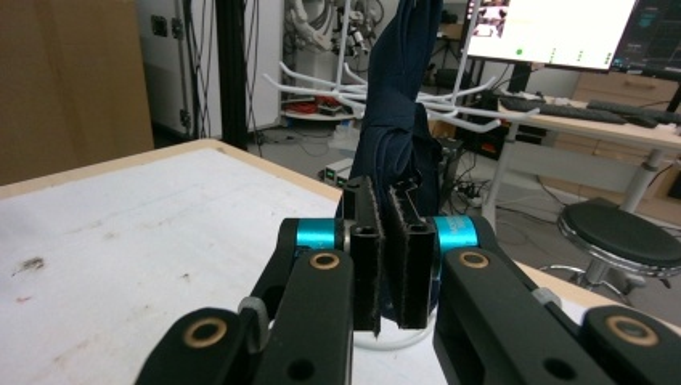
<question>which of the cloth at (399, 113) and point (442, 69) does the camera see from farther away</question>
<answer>Point (442, 69)</answer>
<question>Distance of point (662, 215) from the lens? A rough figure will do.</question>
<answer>7 ft</answer>
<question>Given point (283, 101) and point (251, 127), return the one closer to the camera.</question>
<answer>Point (251, 127)</answer>
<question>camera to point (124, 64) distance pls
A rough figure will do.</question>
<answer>6 ft</answer>
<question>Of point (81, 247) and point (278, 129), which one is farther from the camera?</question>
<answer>Point (278, 129)</answer>
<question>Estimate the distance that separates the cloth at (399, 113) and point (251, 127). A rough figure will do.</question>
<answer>8 ft</answer>
